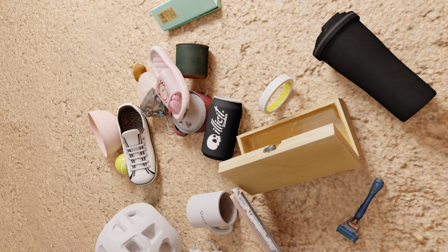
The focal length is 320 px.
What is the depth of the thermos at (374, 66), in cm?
59.3
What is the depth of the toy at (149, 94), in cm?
91.0
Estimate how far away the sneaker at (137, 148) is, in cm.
90.9
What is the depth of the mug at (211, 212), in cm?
80.4
